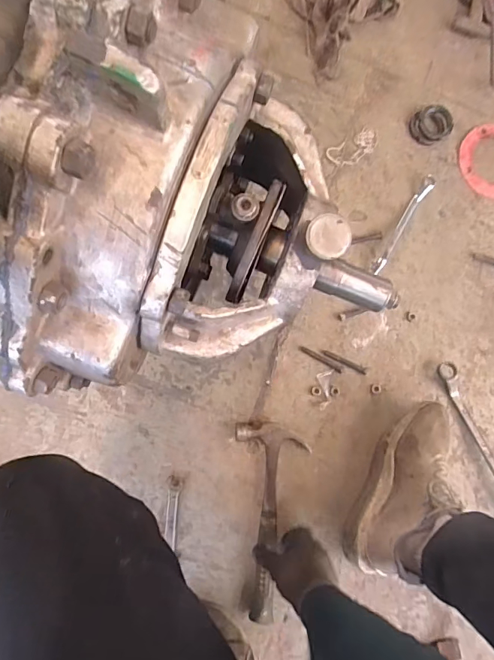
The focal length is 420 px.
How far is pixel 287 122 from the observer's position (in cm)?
48.7

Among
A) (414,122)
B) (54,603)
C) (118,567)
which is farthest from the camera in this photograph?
(414,122)

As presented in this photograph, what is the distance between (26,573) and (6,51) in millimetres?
391

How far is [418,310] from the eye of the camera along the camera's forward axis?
0.789m

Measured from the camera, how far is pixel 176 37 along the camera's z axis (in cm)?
36.7

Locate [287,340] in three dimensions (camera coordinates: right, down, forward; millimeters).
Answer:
(74, 18, 751)

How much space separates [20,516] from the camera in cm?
34.3

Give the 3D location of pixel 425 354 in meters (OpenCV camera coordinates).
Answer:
(0.336, 0.046, 0.785)

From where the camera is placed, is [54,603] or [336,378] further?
[336,378]

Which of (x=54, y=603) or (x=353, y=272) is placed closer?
(x=54, y=603)

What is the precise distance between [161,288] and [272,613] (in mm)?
600

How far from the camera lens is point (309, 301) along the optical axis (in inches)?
29.92

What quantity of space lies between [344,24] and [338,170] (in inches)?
11.14

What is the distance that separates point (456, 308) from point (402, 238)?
0.553 feet

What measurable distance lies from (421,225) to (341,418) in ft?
1.314

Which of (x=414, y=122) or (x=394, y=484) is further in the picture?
(x=414, y=122)

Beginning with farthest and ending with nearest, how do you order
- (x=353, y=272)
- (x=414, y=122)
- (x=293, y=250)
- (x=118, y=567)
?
(x=414, y=122) > (x=353, y=272) > (x=293, y=250) > (x=118, y=567)

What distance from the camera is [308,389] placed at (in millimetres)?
748

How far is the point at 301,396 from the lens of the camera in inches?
29.38

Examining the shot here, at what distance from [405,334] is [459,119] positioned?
1.448 ft

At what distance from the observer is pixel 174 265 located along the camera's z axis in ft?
1.199

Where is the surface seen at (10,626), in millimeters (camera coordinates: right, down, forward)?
(-181, 226, 318)

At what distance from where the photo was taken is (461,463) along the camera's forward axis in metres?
0.771
